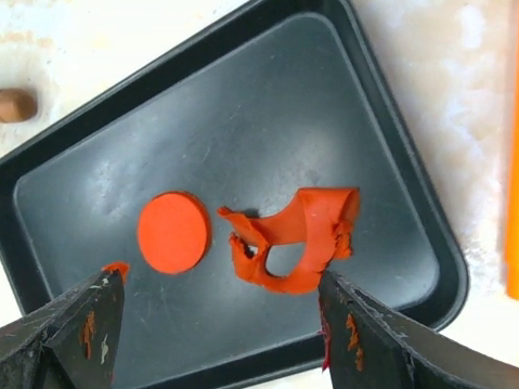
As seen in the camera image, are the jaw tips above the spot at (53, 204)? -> No.
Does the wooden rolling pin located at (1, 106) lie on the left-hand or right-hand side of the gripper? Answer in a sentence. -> Compared with the jaws, the wooden rolling pin located at (1, 106) is off to the left.
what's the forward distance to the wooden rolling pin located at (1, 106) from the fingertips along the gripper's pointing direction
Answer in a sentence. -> Along the tool axis, the wooden rolling pin located at (1, 106) sits beyond the tool tip by 238 millimeters.
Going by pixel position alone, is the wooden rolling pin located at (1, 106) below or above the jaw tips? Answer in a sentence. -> The wooden rolling pin located at (1, 106) appears above the jaw tips in the picture.
